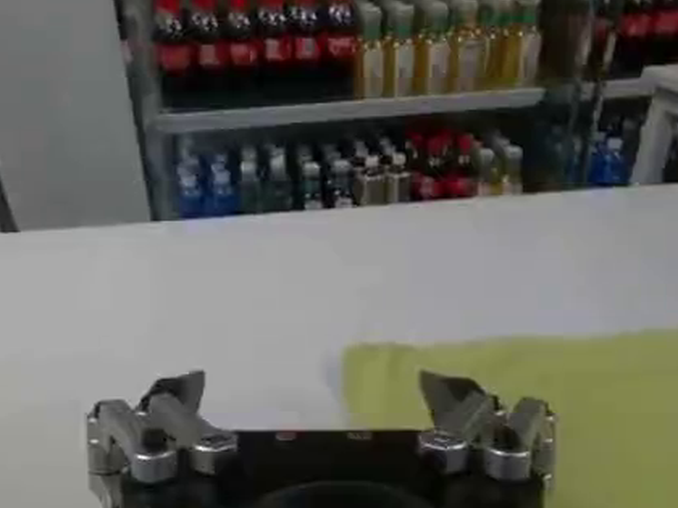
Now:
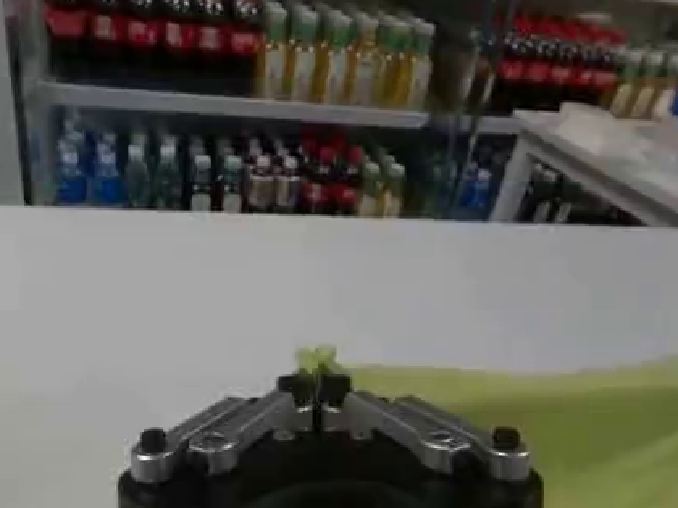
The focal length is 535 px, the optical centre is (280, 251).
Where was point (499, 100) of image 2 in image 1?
[625, 60]
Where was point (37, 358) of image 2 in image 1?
[197, 353]
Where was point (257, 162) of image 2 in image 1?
[365, 163]
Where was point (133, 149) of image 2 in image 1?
[244, 165]
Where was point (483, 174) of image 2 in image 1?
[614, 144]
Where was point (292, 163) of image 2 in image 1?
[401, 159]
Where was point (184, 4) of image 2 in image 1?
[280, 19]
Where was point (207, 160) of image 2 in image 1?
[315, 167]
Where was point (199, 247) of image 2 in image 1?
[327, 243]
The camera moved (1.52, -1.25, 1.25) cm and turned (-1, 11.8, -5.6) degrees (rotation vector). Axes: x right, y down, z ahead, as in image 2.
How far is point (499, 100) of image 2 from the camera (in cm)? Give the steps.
Match in image 1: (625, 60)
Lens distortion: small
Without the rotation = (625, 60) rotated by (1, -11.8, 5.6) degrees = (502, 96)
Shift in y = 96 - 100 = -4 px, too small to triangulate
Estimated depth: about 136.6 cm
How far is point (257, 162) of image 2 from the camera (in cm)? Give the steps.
Match in image 1: (365, 163)
Lens distortion: small
Without the rotation = (365, 163) rotated by (1, -11.8, 5.6) degrees = (263, 158)
Shift in x = 263 - 257 = 6 px, too small to triangulate
Estimated depth: about 127.4 cm
